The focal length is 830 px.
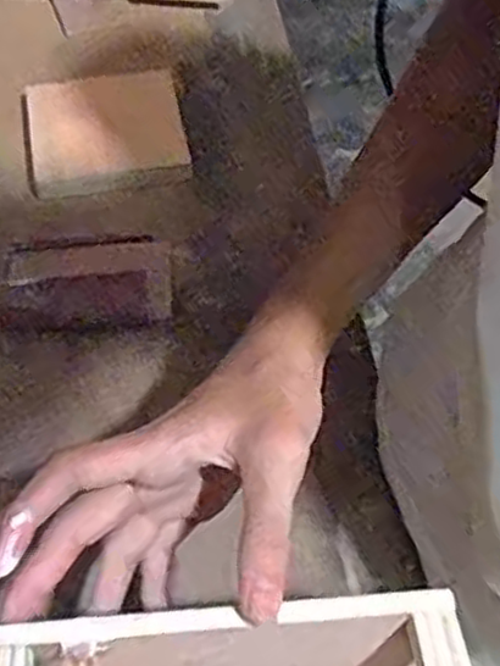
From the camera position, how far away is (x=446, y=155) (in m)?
0.429

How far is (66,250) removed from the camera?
0.559 meters

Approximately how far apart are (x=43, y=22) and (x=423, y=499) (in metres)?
0.568

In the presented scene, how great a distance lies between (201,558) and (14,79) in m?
0.503

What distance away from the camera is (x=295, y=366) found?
373 mm

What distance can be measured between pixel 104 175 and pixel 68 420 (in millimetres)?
194

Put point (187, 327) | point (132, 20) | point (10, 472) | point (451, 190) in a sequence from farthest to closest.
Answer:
point (132, 20) > point (187, 327) > point (10, 472) > point (451, 190)

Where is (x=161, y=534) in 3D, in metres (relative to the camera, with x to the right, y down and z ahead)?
(-0.042, 0.094, 0.400)

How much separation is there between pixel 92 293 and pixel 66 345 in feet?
0.129

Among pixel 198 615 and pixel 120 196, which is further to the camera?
pixel 120 196

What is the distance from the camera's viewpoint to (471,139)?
0.429 m

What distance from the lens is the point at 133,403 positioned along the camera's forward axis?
0.527 metres

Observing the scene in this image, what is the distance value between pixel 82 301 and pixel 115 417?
8.0cm

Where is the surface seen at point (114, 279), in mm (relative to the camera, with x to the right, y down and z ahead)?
(-91, -36, 553)

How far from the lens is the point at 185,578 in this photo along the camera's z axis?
0.456m

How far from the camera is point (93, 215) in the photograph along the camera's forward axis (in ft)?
1.910

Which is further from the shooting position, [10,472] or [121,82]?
[121,82]

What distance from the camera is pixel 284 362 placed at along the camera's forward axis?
1.236 ft

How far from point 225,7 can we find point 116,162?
23.0 centimetres

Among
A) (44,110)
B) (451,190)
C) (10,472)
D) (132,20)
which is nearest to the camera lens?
(451,190)

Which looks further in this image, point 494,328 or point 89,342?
point 89,342

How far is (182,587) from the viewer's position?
455mm

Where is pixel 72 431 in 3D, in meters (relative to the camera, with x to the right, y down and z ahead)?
(-0.109, 0.059, 0.516)
